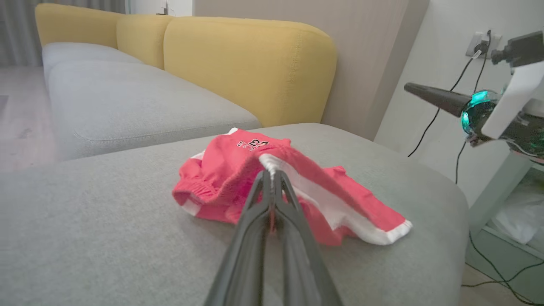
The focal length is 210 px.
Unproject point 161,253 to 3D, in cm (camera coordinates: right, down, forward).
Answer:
(-10.7, 8.8, 19.7)

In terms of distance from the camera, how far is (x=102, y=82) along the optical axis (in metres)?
0.736

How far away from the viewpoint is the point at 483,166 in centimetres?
83.4

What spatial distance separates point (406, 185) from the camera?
45.2 centimetres

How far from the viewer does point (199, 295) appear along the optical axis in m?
0.173

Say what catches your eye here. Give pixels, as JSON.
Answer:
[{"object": "cloth", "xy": [221, 178]}]

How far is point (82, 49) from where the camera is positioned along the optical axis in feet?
4.831

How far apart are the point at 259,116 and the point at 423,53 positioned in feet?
2.538

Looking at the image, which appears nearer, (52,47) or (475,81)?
(475,81)

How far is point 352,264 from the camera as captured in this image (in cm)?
24.1

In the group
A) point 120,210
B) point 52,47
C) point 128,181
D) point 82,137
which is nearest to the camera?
point 120,210

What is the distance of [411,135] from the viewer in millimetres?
976

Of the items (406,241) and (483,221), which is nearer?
(406,241)

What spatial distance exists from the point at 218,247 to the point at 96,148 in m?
0.419

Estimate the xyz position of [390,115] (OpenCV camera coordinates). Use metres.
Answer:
(0.588, -0.234, 1.020)

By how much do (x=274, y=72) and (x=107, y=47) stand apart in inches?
76.63

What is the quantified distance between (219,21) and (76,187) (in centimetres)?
99.6

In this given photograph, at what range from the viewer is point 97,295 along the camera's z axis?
0.511 ft
